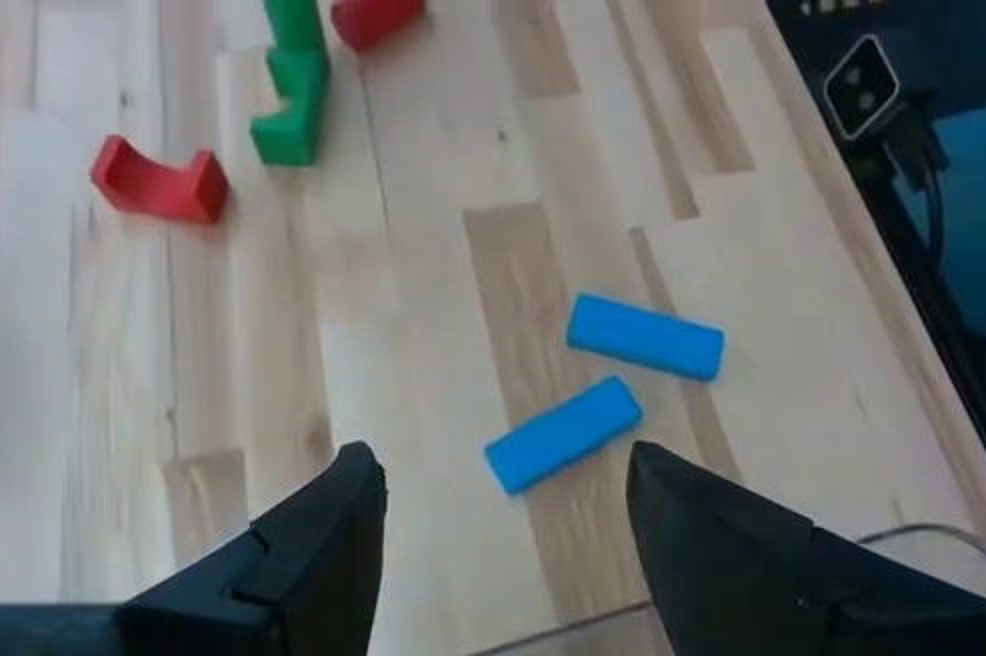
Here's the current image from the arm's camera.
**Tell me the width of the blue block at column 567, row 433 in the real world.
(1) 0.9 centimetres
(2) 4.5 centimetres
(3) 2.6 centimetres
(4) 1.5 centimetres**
3

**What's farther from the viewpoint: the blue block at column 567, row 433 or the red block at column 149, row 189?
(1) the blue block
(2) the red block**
2

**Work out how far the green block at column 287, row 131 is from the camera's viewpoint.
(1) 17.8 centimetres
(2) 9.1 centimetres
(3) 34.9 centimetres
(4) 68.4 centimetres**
3

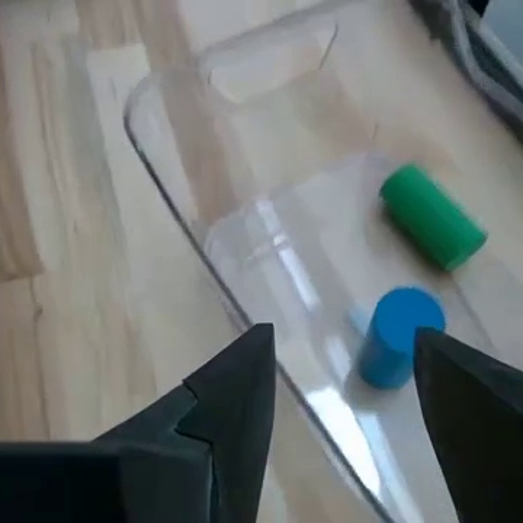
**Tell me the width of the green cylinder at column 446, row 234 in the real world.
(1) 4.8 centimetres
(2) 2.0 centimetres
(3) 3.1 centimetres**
3

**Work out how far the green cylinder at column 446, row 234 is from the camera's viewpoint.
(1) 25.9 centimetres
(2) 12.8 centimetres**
1

